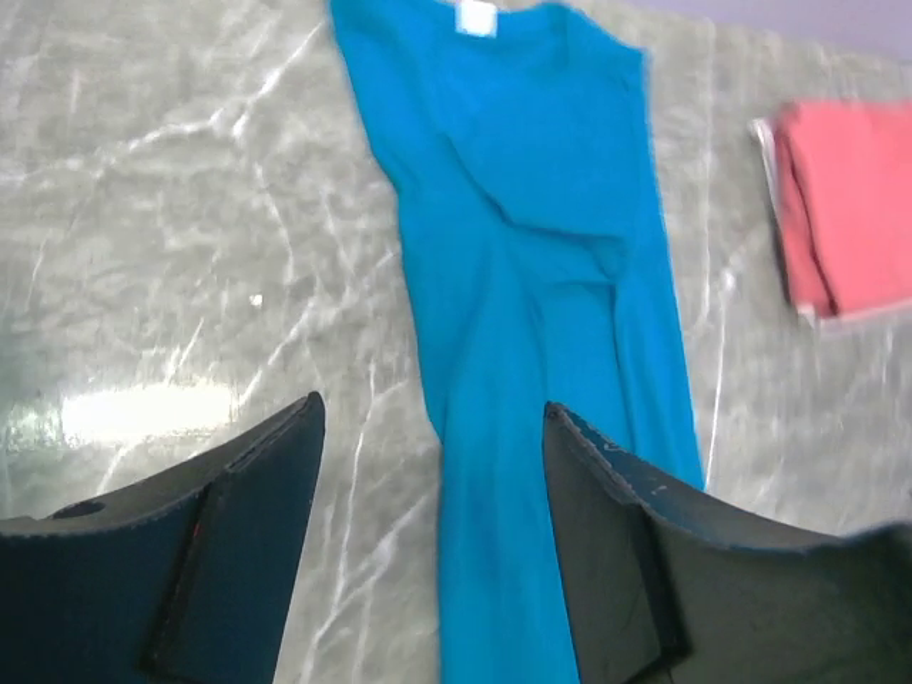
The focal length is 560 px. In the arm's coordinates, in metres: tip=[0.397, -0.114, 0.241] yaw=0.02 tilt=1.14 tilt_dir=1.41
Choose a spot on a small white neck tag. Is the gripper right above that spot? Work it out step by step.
Small white neck tag: at (479, 24)
Where the gripper would land: (315, 445)
Error right in the image: about 0.107 m
Error up in the image: about 0.342 m
Image right, in the arm's axes = (cos(yaw), sin(yaw)) = (cos(0.02), sin(0.02)) = (1.000, 0.020)
Image up, in the arm's axes = (-sin(yaw), cos(yaw)) = (-0.020, 1.000)
Move = error right * image right + error up * image up = 0.107 * (1.000, 0.020) + 0.342 * (-0.020, 1.000) = (0.100, 0.344) m
New position = tip + move = (0.397, -0.114) + (0.100, 0.344) = (0.497, 0.230) m
Distance to move = sqrt(0.100^2 + 0.344^2) = 0.358 m
Lined up (within 0.02 m)? 0.358 >= 0.02, so no
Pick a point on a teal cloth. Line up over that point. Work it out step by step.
Teal cloth: at (508, 136)
Where the gripper would land: (315, 445)
Error right in the image: about 0.131 m
Error up in the image: about 0.243 m
Image right, in the arm's axes = (cos(yaw), sin(yaw)) = (cos(0.02), sin(0.02)) = (1.000, 0.020)
Image up, in the arm's axes = (-sin(yaw), cos(yaw)) = (-0.020, 1.000)
Move = error right * image right + error up * image up = 0.131 * (1.000, 0.020) + 0.243 * (-0.020, 1.000) = (0.126, 0.246) m
New position = tip + move = (0.397, -0.114) + (0.126, 0.246) = (0.523, 0.132) m
Distance to move = sqrt(0.126^2 + 0.246^2) = 0.276 m
Already lined up (within 0.02 m)? 0.276 >= 0.02, so no
